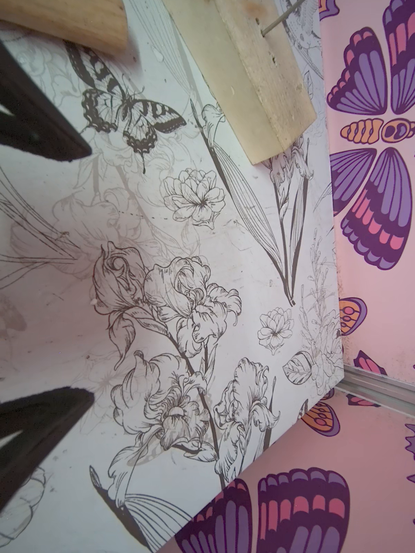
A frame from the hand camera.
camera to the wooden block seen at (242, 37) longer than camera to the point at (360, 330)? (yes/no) No
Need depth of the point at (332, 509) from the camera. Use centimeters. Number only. 24.3
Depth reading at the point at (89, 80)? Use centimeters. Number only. 16.1
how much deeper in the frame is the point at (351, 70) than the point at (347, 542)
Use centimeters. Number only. 12.6
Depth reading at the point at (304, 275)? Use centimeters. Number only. 32.2
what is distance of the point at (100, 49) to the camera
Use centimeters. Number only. 15.7
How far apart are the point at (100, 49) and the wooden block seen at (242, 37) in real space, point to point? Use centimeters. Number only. 11.1
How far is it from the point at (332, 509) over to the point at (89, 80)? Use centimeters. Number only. 43.5
